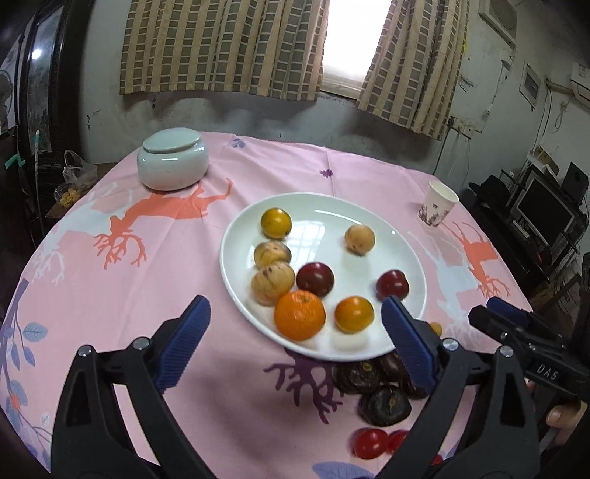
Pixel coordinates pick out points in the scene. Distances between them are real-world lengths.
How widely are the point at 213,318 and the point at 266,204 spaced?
17.5 cm

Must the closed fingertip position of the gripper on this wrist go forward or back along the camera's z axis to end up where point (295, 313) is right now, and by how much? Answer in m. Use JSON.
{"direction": "forward", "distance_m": 0.052}

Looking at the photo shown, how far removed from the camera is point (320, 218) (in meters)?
0.345

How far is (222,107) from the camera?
0.863 m

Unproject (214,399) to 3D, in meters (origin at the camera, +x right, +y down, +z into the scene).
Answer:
(-0.069, 0.142, 0.146)

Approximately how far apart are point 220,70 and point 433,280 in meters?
0.929

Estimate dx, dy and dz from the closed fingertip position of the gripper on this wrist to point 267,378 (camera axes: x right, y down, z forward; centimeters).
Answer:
(-2.5, 9.6, 4.2)

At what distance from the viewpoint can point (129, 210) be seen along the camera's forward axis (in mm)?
290

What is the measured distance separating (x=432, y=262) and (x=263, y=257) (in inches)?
11.20

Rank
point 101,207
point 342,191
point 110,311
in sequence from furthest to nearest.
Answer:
point 342,191, point 101,207, point 110,311

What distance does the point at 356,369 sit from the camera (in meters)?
0.169

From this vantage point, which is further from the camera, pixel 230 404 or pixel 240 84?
pixel 240 84

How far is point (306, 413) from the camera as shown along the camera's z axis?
15.3 centimetres

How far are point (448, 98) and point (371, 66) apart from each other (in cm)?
39.2

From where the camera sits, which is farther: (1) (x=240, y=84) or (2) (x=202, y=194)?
(1) (x=240, y=84)

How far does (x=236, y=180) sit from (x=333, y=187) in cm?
18.6

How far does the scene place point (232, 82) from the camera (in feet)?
2.338

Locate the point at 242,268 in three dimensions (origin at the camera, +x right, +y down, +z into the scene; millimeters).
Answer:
(-60, 39, 251)

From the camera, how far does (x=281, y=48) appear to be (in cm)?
65.2

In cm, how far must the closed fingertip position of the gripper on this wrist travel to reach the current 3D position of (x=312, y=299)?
7.0

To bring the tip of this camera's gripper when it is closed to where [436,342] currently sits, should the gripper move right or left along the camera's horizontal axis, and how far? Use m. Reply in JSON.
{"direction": "right", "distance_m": 0.057}

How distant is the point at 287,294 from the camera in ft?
0.646

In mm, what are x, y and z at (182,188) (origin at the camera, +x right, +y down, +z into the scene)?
(-196, -79, 355)

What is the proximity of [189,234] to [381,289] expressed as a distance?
25.1 cm

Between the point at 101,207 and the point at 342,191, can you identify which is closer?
the point at 101,207

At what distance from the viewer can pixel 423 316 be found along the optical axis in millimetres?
251

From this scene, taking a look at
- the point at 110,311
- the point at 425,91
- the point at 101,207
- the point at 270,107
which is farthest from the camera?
the point at 270,107
